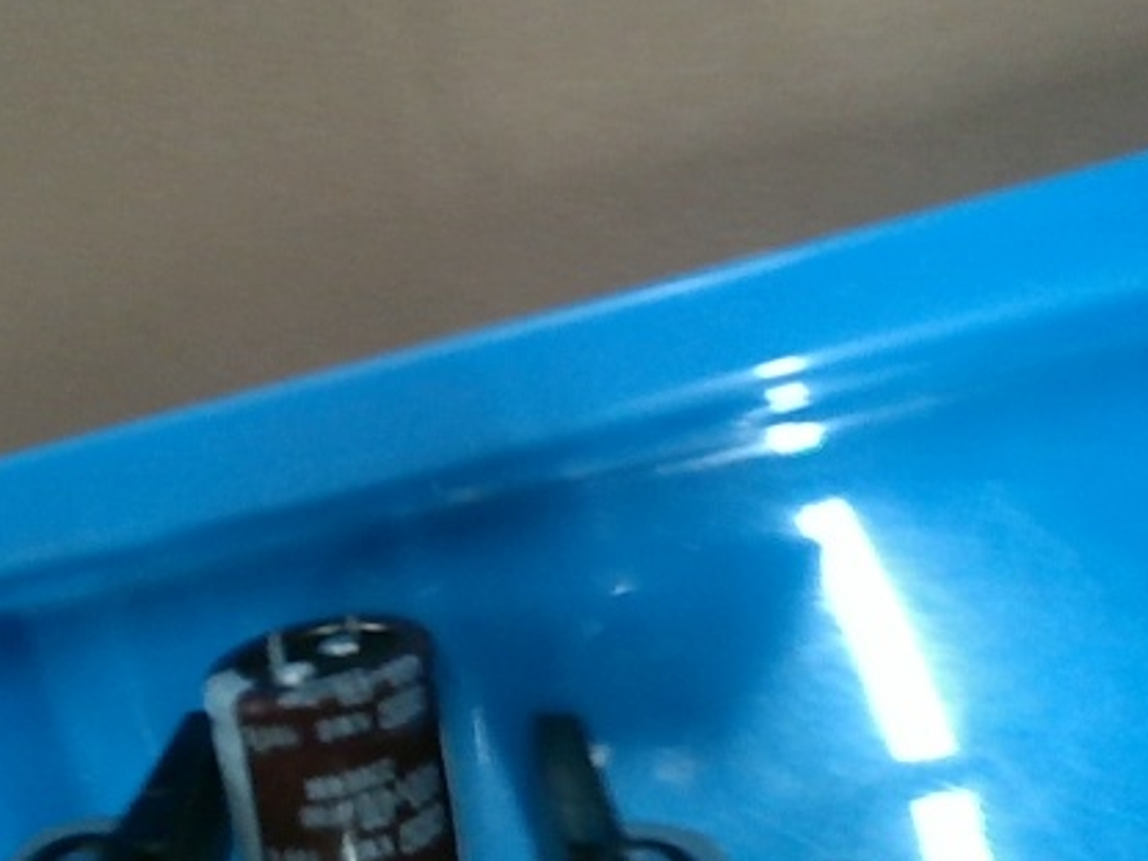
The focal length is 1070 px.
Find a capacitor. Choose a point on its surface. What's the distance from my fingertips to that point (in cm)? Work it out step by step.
Where the fingertips would meet: pixel (380, 807), depth: about 16.4 cm
Capacitor: pixel (324, 707), depth: about 12.4 cm
Ahead = object depth - fingertip depth = 12.4 - 16.4 = -4.0 cm
Right of the fingertips: about -0.4 cm
Down from the fingertips: about -2.7 cm
Total distance = sqrt(ahead^2 + right^2 + down^2) = sqrt((-4.0)^2 + (-0.4)^2 + (-2.7)^2) = 4.8 cm
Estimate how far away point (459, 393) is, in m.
0.12
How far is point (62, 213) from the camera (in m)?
0.15
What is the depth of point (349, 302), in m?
0.15
